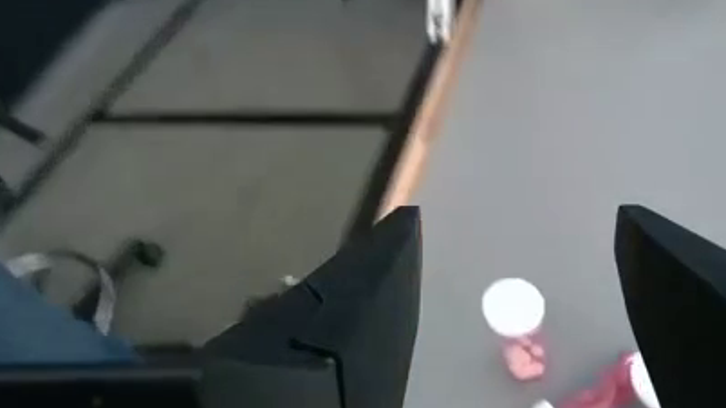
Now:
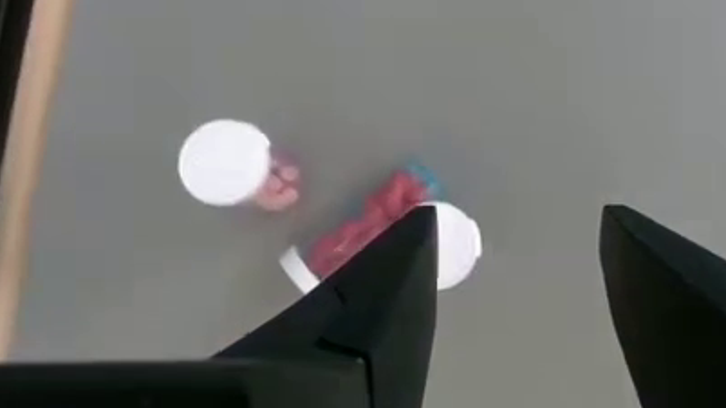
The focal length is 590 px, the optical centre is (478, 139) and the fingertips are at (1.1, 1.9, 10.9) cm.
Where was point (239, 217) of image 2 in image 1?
[497, 379]
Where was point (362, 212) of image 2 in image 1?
[597, 381]
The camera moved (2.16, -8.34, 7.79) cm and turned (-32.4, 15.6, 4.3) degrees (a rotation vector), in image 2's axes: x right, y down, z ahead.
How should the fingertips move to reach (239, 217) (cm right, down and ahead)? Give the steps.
In image 1: (497, 379)
Lens distortion: small
With the camera's turn undone = (497, 379) rotated by (32.4, -15.6, -4.3) degrees = (338, 36)
Shift in y = 36 - 217 = -181 px
Pixels from centre = 36 - 139 = -103 px
Depth = (focal length * move down - pixels from centre * move ahead) / shift = (590 * (-8.34) - (-103) * 7.79) / (-181) = (-4920.6 - (-802.37)) / (-181) = -4118.23 / (-181) = 22.8 cm
Right of the camera = (x - centre x) * depth / focal length = (239 - 478) * 22.8 / 590 = -9.2 cm
Down from the camera = (y - centre y) * depth / focal length = (217 - 139) * 22.8 / 590 = 3.0 cm
Offset = (right, down, depth) - fingertips = (-9.2, 3.0, 22.8) - (1.1, 1.9, 10.9) = (-10.3, 1.1, 11.9) cm
If I closed now, would that point be between the fingertips? no
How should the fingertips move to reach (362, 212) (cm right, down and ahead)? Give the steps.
In image 1: (597, 381)
Lens distortion: small
With the camera's turn undone = (597, 381) rotated by (32.4, -15.6, -4.3) degrees = (433, 28)
Shift in y = 28 - 212 = -184 px
Pixels from centre = 28 - 139 = -111 px
Depth = (focal length * move down - pixels from centre * move ahead) / shift = (590 * (-8.34) - (-111) * 7.79) / (-184) = (-4920.6 - (-864.69)) / (-184) = -4055.91 / (-184) = 22.0 cm
Right of the camera = (x - centre x) * depth / focal length = (362 - 478) * 22.0 / 590 = -4.3 cm
Down from the camera = (y - centre y) * depth / focal length = (212 - 139) * 22.0 / 590 = 2.7 cm
Offset = (right, down, depth) - fingertips = (-4.3, 2.7, 22.0) - (1.1, 1.9, 10.9) = (-5.4, 0.8, 11.1) cm
If I closed now, would that point be between the fingertips? no
